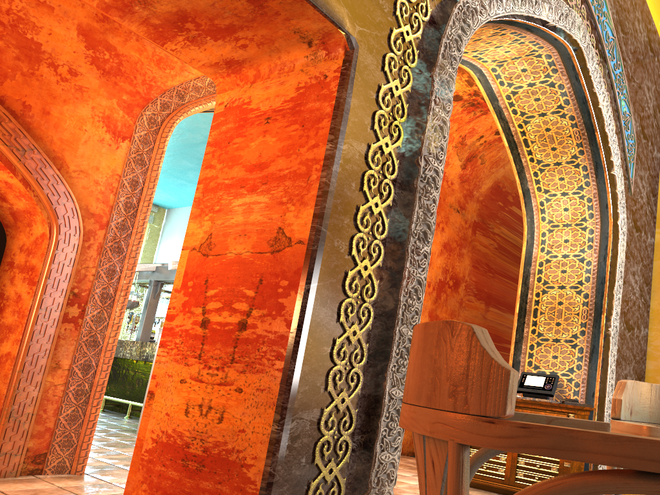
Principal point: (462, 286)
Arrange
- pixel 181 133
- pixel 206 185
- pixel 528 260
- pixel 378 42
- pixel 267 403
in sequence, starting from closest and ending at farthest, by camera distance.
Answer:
pixel 267 403, pixel 378 42, pixel 206 185, pixel 528 260, pixel 181 133

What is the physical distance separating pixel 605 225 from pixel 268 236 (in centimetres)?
459

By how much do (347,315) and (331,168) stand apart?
2.39 feet

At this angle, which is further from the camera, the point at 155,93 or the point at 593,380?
the point at 593,380

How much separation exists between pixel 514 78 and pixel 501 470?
4.23 metres

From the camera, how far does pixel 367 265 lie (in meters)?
2.86

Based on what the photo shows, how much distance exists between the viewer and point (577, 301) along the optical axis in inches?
255

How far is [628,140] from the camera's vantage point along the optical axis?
6.96 meters

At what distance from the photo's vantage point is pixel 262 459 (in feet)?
7.99

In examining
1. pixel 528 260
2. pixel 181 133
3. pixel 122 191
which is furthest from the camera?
pixel 181 133

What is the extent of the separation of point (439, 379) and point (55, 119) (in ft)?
16.3

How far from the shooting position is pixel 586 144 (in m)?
6.13

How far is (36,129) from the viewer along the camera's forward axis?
170 inches

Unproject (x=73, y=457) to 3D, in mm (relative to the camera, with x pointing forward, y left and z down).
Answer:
(4548, 3201, 1412)

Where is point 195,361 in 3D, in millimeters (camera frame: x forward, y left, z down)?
(2861, 1383, 388)

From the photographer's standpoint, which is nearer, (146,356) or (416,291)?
(416,291)

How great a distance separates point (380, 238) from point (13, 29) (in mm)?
3674

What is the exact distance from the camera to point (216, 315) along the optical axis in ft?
9.36

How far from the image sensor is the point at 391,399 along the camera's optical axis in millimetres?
2899

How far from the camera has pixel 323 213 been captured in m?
2.64

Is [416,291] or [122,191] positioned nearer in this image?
[416,291]

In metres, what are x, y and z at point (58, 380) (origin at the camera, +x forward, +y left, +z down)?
(4.48, 3.28, 0.76)

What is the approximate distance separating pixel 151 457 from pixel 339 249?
4.84 feet
